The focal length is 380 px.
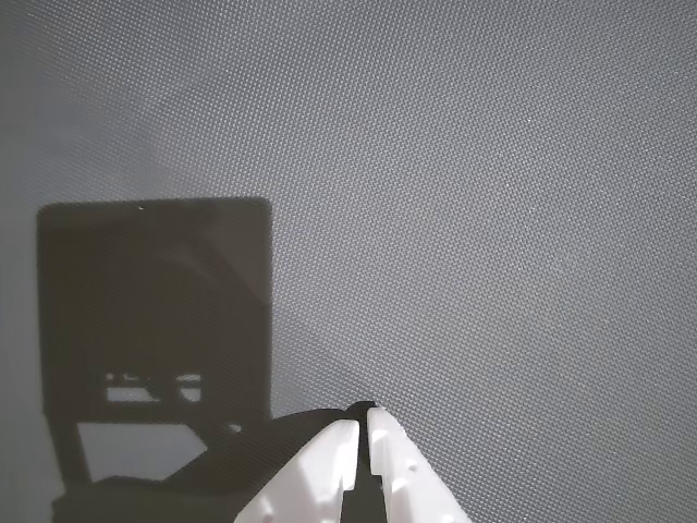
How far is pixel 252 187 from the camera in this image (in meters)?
0.100

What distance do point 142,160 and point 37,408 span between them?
0.245 feet

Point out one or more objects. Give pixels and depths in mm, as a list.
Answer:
- woven grey mat (469, 195): 96 mm

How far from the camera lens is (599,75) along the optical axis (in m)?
0.093

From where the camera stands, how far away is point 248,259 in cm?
10.0

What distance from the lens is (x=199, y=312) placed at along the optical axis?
101 mm

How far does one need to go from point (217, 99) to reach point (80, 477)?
10.9 cm

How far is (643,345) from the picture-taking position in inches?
3.67

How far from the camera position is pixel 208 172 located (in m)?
0.101

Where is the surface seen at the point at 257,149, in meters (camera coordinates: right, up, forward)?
(-0.016, 0.036, 0.100)

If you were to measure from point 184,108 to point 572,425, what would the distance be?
0.425 ft

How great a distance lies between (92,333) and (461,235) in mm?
102

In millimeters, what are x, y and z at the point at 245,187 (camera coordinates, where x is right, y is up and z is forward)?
(-19, 26, 100)

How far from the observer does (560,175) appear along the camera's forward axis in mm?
94

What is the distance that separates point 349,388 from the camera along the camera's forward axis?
0.323ft
